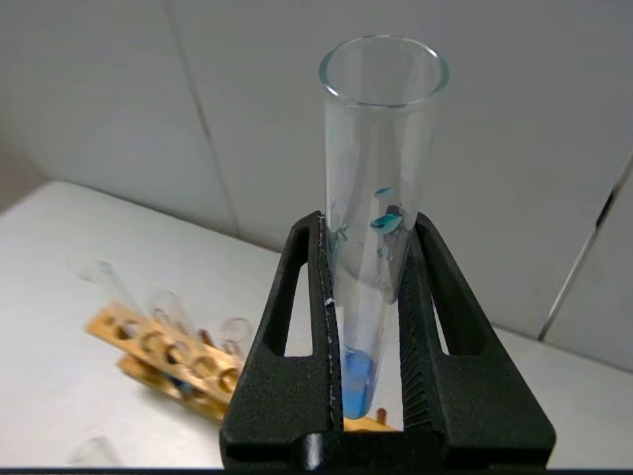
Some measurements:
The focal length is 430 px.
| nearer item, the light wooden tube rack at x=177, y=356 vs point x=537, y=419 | point x=537, y=419 |
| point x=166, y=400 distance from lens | 439 millimeters |
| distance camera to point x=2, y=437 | 428 millimeters |
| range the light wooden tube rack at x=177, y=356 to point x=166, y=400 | 90 millimeters |
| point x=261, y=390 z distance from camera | 86 millimeters |
